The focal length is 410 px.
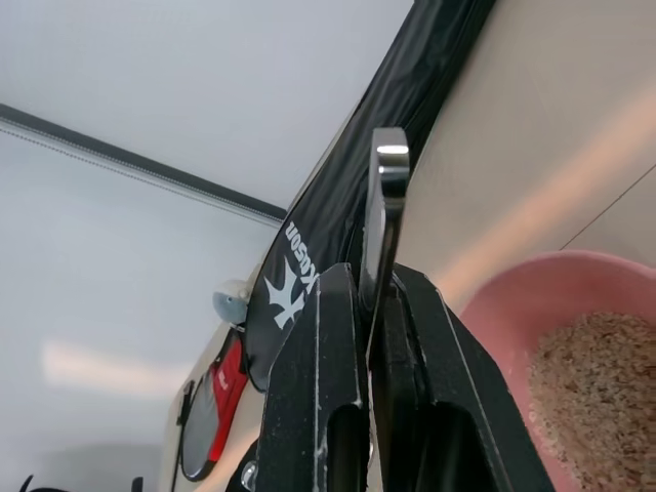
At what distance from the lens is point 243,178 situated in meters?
0.829

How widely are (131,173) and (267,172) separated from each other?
0.904 ft

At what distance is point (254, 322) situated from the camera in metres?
0.575

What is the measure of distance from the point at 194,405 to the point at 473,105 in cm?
69.5

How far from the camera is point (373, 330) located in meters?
0.068

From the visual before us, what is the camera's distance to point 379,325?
0.224 feet

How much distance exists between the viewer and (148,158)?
79.2 cm

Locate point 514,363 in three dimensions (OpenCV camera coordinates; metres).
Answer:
(0.104, 0.065, 0.219)

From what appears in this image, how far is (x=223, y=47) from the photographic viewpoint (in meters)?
0.658

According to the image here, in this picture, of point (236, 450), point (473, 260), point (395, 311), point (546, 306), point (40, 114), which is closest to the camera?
point (395, 311)

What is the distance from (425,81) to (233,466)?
0.544 m

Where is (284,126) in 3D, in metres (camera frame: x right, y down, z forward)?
(-0.075, -0.222, 0.759)

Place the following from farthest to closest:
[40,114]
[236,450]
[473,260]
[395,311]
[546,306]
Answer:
[40,114], [236,450], [473,260], [546,306], [395,311]

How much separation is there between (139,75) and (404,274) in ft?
2.451

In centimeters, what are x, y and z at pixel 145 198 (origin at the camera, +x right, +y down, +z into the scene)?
(-37.8, -9.7, 84.5)

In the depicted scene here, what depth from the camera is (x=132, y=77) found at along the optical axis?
684 mm

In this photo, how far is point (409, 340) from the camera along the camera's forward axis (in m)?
0.066

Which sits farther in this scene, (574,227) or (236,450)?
(236,450)

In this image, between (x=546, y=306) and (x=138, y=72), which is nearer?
(x=546, y=306)

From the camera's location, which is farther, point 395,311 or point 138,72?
point 138,72

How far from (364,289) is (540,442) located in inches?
7.47

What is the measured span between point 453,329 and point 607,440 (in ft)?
0.544

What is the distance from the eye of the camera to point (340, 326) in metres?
0.067
